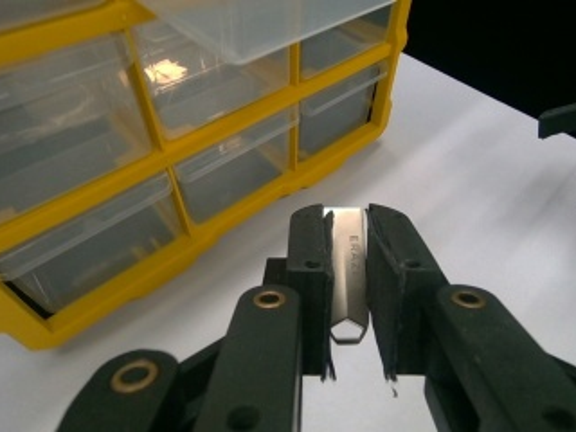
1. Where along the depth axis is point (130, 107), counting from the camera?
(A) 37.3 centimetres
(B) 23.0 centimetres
(B)
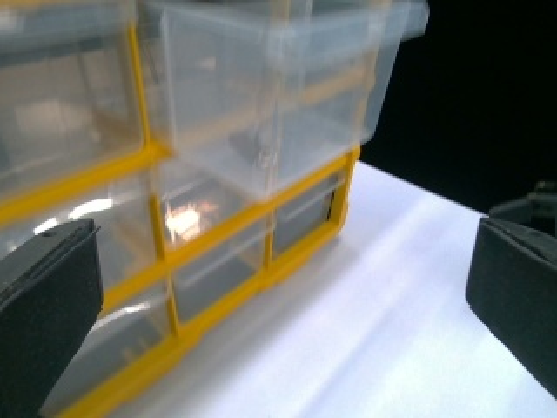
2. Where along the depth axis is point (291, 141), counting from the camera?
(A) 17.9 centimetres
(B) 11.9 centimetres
(A)
